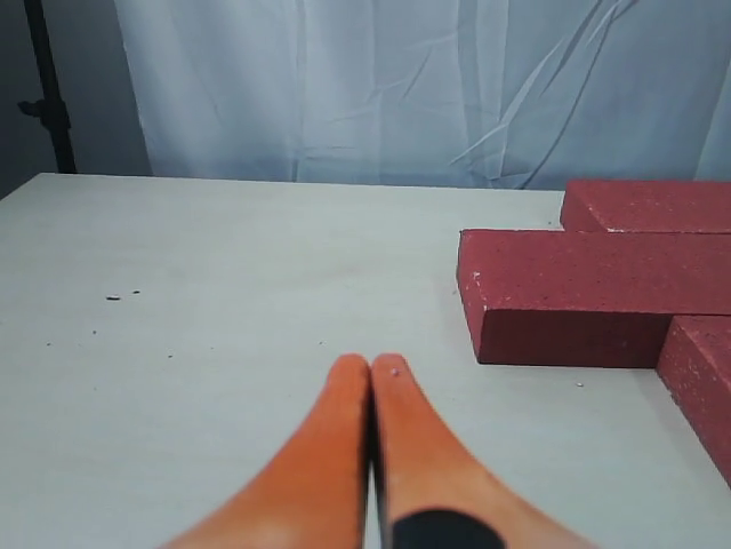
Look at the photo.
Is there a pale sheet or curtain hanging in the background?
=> Yes
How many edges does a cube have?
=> 12
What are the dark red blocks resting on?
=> The white tabletop
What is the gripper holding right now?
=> Nothing
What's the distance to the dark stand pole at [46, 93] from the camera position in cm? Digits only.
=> 73.0
